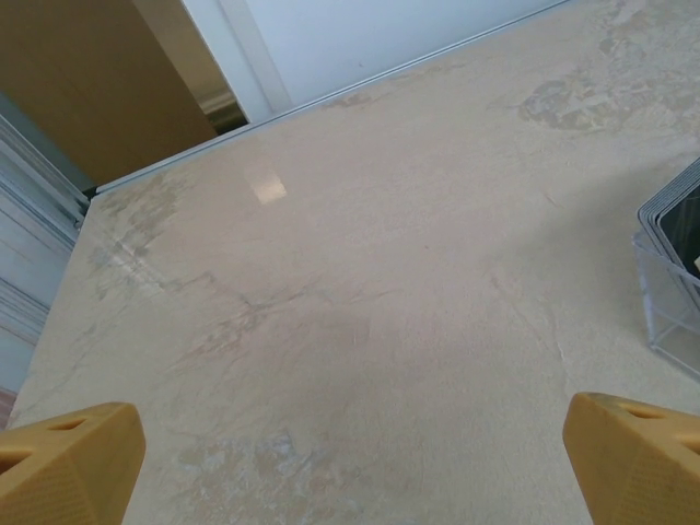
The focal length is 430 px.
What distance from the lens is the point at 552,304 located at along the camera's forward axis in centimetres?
23.9

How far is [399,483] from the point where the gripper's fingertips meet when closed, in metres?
0.138

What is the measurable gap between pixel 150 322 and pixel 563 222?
31.1 cm

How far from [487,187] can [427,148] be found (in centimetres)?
7.5

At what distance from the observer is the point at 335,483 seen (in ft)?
0.710

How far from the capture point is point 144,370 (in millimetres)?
307

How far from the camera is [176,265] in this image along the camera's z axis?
37.2 cm

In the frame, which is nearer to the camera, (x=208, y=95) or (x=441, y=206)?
(x=441, y=206)

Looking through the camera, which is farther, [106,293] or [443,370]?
[106,293]

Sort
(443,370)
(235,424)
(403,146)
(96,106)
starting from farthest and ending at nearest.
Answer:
(96,106) → (403,146) → (235,424) → (443,370)

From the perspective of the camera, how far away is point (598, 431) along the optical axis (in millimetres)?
81

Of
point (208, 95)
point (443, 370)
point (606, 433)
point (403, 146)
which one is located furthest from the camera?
point (208, 95)

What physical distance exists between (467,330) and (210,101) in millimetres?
464

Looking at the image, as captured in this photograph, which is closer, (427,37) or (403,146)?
(403,146)

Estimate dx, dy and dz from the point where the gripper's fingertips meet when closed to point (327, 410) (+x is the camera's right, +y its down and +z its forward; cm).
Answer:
(-1.1, 5.2, 14.9)

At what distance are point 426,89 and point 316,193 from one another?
0.522ft

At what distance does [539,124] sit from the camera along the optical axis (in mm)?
336

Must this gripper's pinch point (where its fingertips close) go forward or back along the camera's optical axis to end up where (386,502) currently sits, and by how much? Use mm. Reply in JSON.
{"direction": "forward", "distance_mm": 110}

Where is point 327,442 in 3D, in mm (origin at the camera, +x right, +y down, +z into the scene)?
(-10, 99, 231)

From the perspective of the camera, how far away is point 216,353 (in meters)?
0.295

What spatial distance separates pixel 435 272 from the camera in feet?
0.913

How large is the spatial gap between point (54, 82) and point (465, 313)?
1668 mm

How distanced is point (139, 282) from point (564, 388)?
0.336m

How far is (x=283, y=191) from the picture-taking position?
15.31 inches

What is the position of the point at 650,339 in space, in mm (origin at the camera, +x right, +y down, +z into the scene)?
(151, 39, 209)

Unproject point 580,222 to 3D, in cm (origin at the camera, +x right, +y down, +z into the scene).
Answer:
(14.8, -2.3, 26.7)

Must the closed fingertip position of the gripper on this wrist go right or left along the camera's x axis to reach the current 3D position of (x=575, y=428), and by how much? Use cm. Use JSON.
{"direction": "right", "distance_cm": 4.8}
